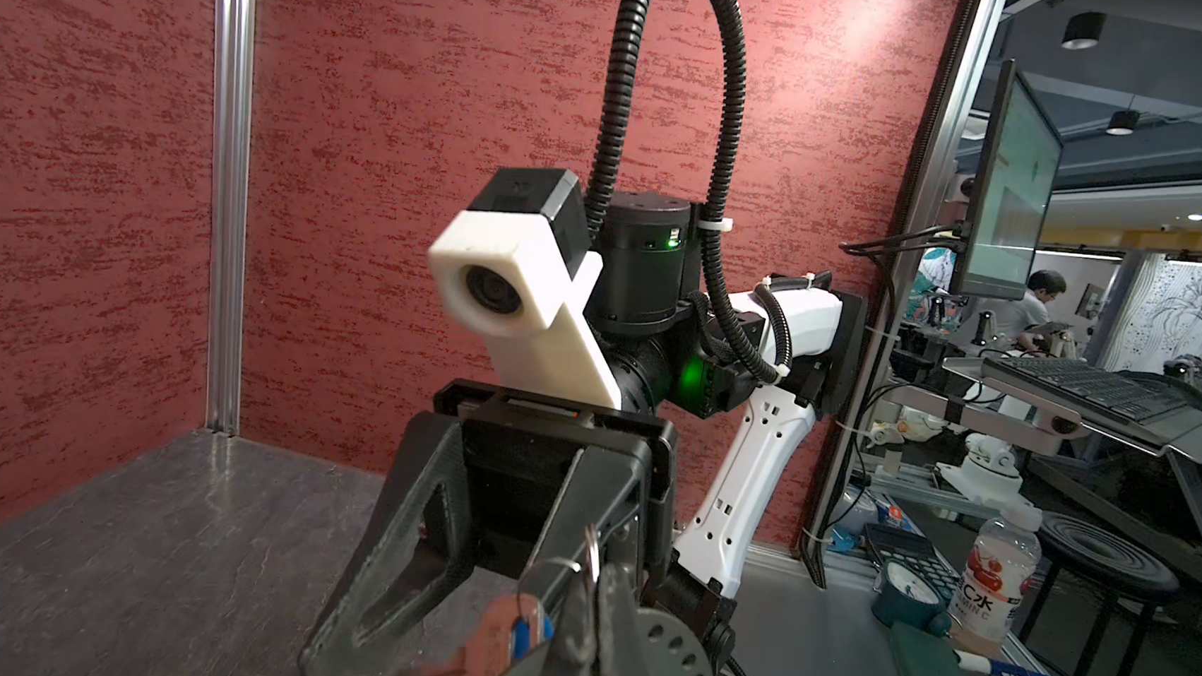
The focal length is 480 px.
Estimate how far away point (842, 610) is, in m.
0.682
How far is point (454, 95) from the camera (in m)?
0.711
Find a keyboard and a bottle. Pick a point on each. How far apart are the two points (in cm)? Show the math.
Keyboard: at (1051, 373), depth ≈ 52.4 cm
Bottle: at (1004, 559), depth ≈ 63.0 cm
Offset in the image plane ≈ 24.4 cm
Depth offset = 63.0 − 52.4 = 10.6 cm
Distance = √(offset in the image plane² + depth offset²) = √(24.4² + 10.6²) = 26.6 cm
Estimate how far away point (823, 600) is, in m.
0.697
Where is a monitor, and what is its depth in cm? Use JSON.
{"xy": [1022, 146], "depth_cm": 55.8}
